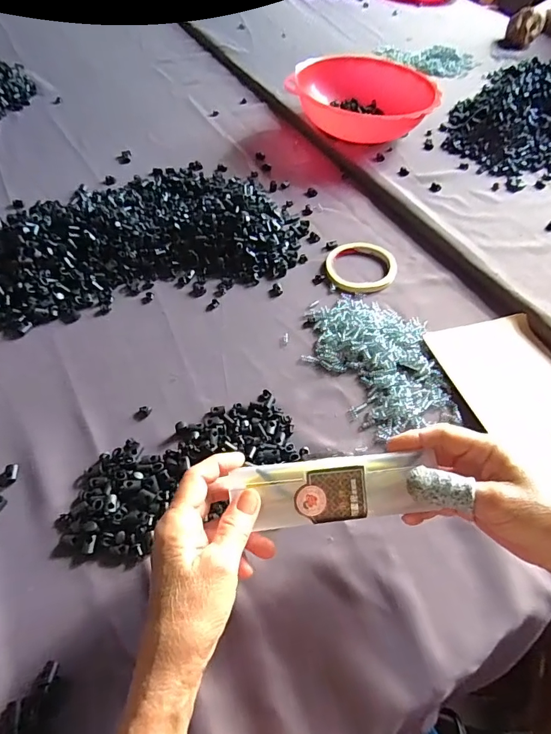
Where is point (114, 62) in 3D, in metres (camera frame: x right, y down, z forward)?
(-0.365, -0.692, 0.979)

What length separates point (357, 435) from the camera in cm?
42.6

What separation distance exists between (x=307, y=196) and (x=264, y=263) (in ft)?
0.631

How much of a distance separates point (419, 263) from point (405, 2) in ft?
4.310

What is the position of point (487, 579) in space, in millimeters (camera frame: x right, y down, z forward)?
(174, 175, 354)

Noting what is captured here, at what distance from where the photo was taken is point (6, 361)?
0.456 m

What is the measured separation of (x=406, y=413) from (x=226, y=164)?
527 mm

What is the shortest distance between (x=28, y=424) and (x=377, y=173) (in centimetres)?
62.3

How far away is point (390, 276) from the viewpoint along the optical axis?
0.576 metres

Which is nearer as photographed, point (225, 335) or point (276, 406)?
point (276, 406)

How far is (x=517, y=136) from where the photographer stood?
770mm

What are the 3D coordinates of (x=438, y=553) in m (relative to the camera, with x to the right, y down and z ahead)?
(0.138, 0.157, 0.364)

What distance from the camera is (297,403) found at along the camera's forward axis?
1.461 ft

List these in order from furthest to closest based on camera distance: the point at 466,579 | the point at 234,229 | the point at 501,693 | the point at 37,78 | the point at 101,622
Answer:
1. the point at 37,78
2. the point at 501,693
3. the point at 234,229
4. the point at 466,579
5. the point at 101,622

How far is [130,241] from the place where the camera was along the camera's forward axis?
1.795ft

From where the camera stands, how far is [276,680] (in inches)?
11.84

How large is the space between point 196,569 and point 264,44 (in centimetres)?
121.6

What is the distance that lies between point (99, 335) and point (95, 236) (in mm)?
138

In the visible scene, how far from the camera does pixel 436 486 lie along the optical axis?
29.1 centimetres

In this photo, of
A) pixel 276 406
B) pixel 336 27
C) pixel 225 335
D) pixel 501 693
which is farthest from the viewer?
pixel 336 27

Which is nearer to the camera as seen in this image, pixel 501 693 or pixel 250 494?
pixel 250 494

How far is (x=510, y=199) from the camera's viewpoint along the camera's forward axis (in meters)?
0.694
